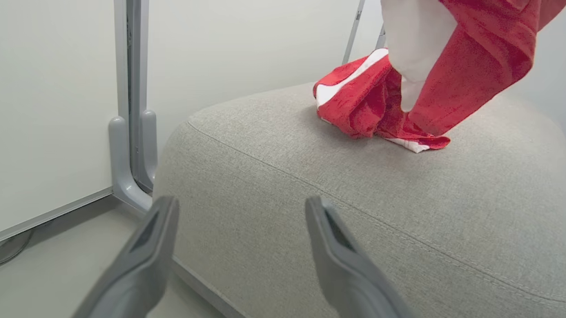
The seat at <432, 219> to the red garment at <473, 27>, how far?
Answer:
17.1 centimeters
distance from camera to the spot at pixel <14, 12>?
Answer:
45.6 centimeters
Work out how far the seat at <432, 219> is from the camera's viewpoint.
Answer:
33.5 centimeters
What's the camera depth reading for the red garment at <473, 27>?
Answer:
28.6 centimeters
